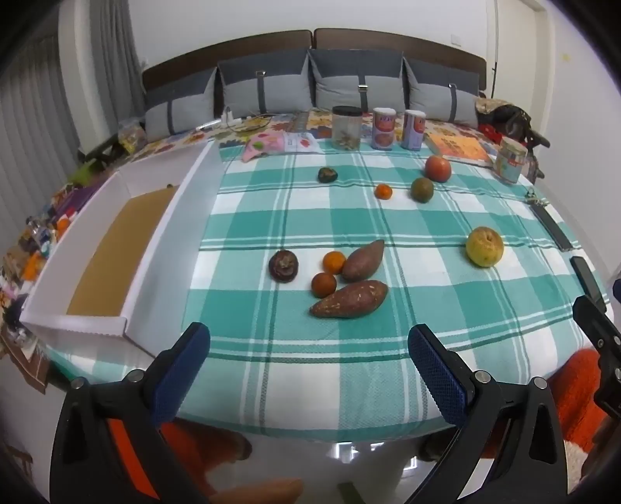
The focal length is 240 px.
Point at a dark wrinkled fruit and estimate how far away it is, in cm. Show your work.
Location: (283, 263)
Edge pixels: (283, 249), (283, 282)
Apparent size = 282 - 249 = 33 px
True size ≈ 4.4 cm
Depth = focal length × true size / apparent size = 240 × 4.4 / 33 = 32.0 cm
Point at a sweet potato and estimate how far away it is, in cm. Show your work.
Location: (361, 298)
Edge pixels: (312, 314), (388, 289)
Apparent size = √((388 - 312)² + (314 - 289)²) = 80 px
True size ≈ 9.3 cm
Depth = focal length × true size / apparent size = 240 × 9.3 / 80 = 27.9 cm
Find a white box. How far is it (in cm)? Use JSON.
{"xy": [150, 319], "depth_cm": 20.8}
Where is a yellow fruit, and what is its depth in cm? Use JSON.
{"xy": [484, 244], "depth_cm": 28.8}
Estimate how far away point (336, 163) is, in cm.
55.3
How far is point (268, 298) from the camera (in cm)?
30.4
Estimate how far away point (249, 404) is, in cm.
21.2
